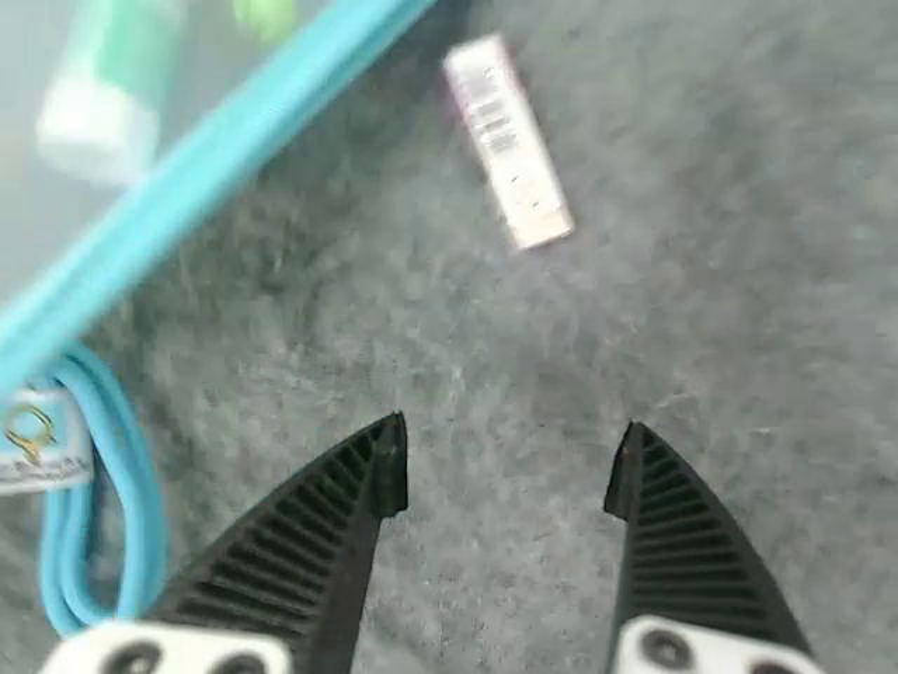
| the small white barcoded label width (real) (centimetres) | 2.0 |
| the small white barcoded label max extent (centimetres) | 6.2 |
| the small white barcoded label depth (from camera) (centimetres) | 18.6 |
